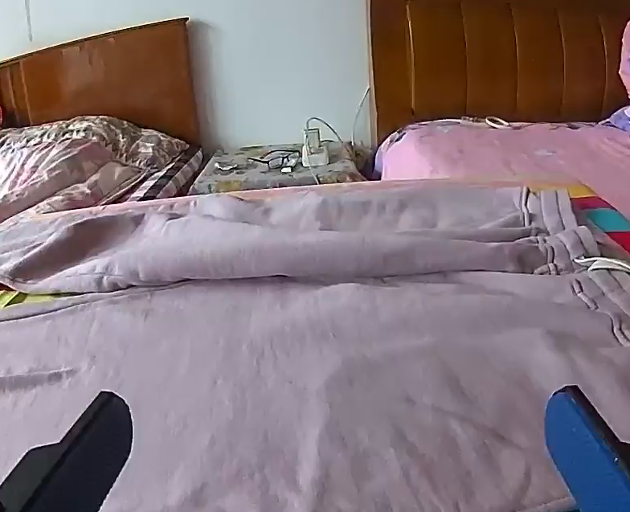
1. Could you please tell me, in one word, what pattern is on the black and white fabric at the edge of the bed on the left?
Checkered
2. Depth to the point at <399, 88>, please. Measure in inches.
59.5
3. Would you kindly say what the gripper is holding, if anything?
The gripper does not appear to be holding anything, as its two jaws are wide apart over the garment.
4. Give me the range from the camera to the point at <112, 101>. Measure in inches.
64.1
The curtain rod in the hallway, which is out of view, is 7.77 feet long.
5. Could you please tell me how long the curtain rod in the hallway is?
The curtain rod in the hallway is 7.77 feet long.
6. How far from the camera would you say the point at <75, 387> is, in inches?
12.5
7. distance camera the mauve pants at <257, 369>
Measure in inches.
12.7
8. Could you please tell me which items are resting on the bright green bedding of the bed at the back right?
The bedding on the bed at the back right is actually pink, not bright green, and a pale cord-like item is lying on it.
